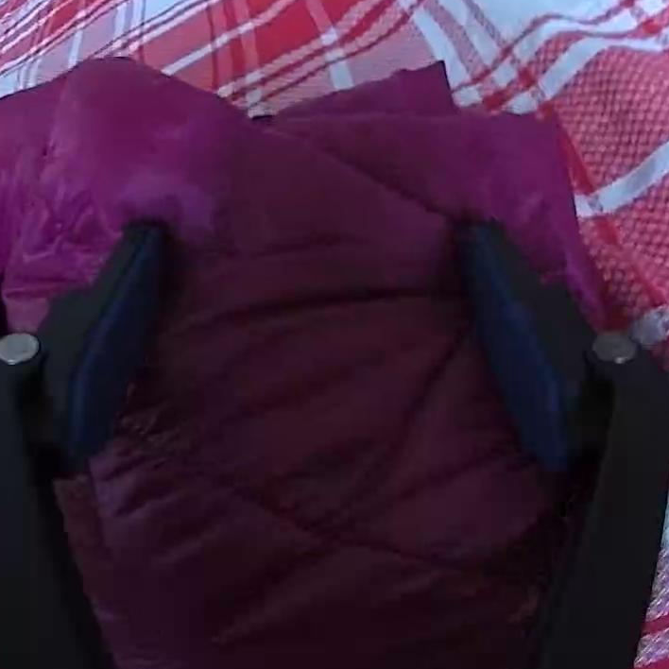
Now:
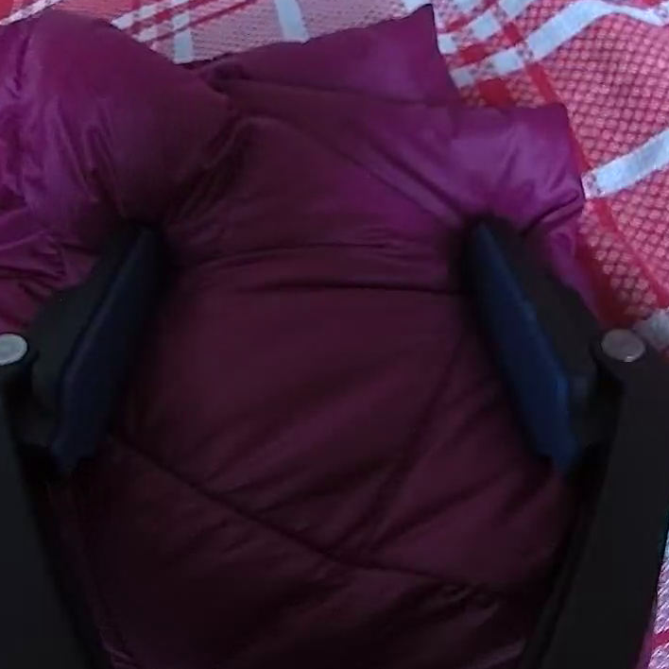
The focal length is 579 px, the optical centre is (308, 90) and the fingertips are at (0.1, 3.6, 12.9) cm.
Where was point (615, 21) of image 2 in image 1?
[611, 53]
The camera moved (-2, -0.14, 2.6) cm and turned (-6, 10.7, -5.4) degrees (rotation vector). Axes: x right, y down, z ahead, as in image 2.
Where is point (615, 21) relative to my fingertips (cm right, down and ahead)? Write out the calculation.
In image 1: (611, 53)
Lens distortion: large, but it has little effect on this depth
With the camera's turn undone = (611, 53) rotated by (6, -10.7, 5.4) degrees = (491, 19)
Parallax in x = 491 - 615 = -124 px
Pixels from centre = 491 - 308 = 183 px
Depth = (focal length * move right - pixels from centre * move ahead) / parallax = (579 * (-2) - 183 * 2.6) / (-124) = (-1158 - 475.8) / (-124) = -1633.8 / (-124) = 13.2 cm
Right of the camera ≈ 7.8 cm
Down from the camera ≈ -1.8 cm
From the fingertips = (right, down, depth) - fingertips = (7.8, -1.8, 13.2) - (0.1, 3.6, 12.9) = (7.7, -5.4, 0.3) cm
Is that point where the fingertips would close? no
